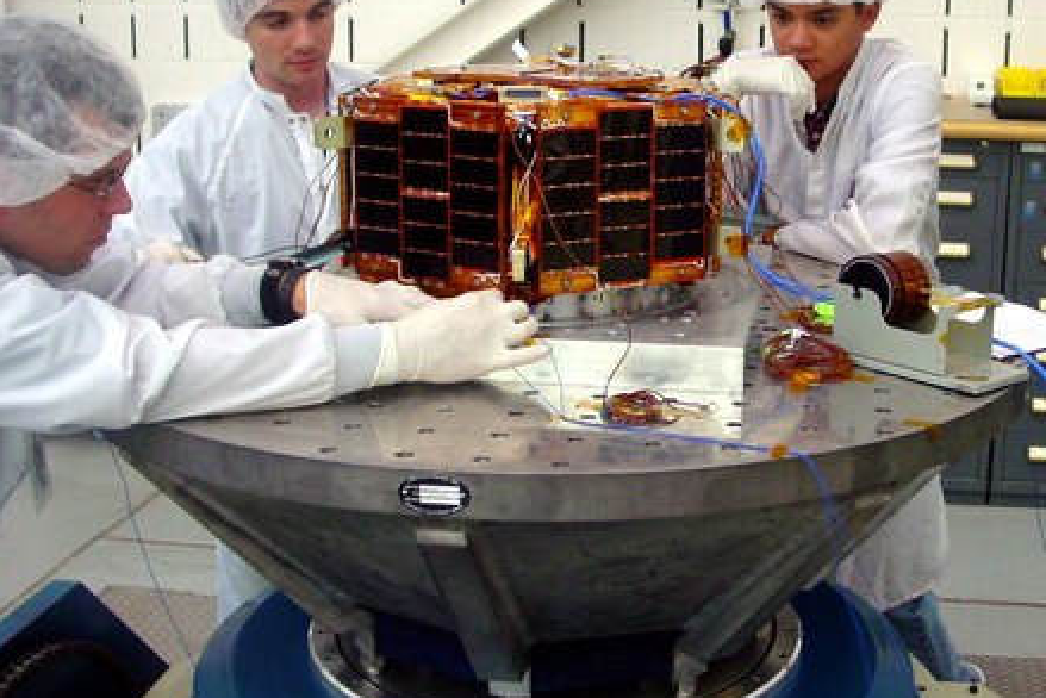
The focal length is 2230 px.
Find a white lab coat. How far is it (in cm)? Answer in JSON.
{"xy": [861, 220], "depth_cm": 343.6}
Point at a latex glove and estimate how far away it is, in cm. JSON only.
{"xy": [458, 339], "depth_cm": 275.8}
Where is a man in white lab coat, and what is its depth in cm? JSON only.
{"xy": [851, 189], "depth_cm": 374.4}
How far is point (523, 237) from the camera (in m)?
2.862
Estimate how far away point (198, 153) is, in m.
3.810
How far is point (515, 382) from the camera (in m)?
2.825
